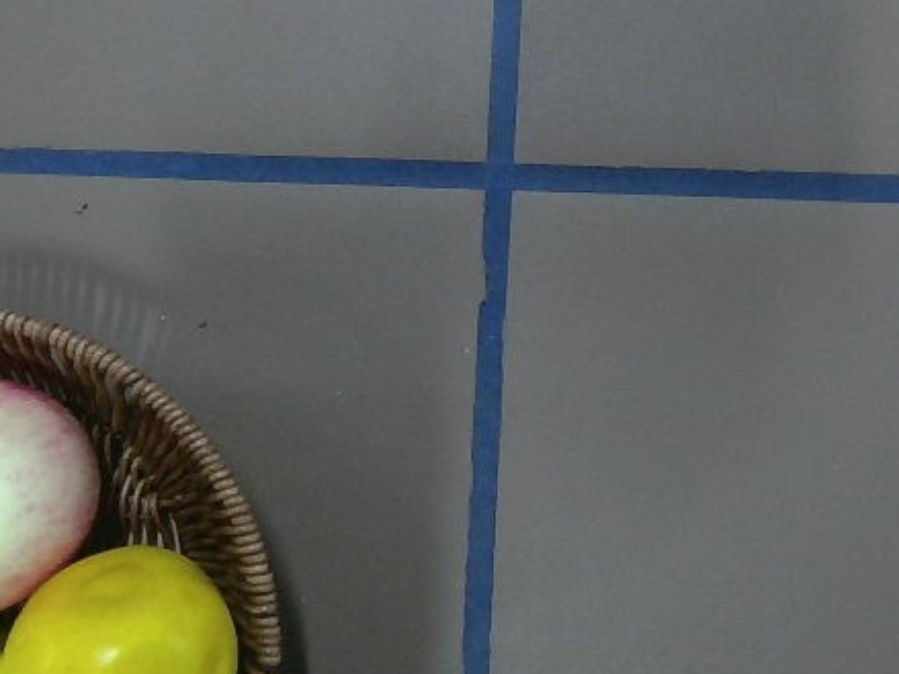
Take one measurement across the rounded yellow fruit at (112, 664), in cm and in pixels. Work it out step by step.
Physical size ~ 6.8 cm
Endpoints: (5, 664), (236, 664)
Size in the image = 236 - 5 = 231 px
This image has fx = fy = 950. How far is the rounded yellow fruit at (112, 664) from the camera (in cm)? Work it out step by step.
Distance = focal length * physical size / size in the image = 950 * 6.8 / 231 = 28.0 cm
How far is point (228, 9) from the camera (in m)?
0.357
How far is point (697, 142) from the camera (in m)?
0.341
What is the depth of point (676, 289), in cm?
34.3
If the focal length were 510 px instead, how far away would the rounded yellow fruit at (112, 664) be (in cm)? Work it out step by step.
Distance = focal length * physical size / size in the image = 510 * 6.8 / 231 = 15.0 cm
